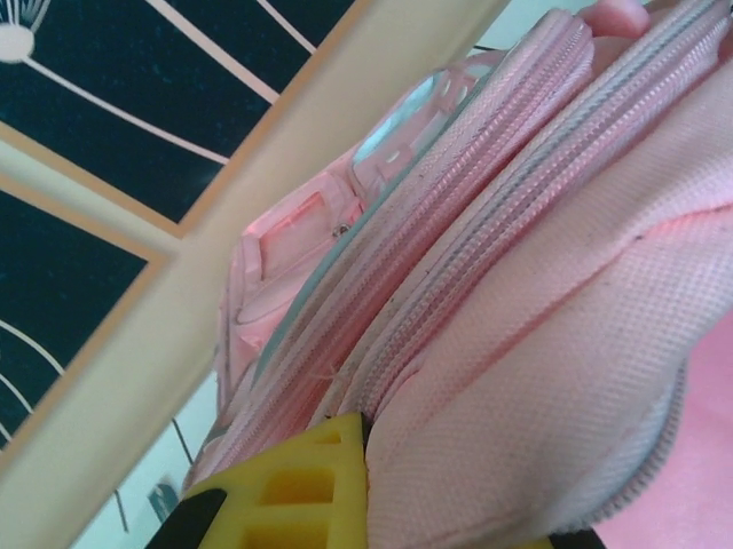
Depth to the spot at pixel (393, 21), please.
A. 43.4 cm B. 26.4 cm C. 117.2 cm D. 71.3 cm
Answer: A
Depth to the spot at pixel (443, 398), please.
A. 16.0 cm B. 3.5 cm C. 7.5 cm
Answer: C
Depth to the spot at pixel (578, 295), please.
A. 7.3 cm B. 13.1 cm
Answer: A
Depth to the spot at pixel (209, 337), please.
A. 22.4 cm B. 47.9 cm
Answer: B
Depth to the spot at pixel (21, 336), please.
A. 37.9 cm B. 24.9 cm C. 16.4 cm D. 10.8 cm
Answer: A
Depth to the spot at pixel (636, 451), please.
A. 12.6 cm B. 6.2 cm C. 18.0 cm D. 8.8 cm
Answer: B
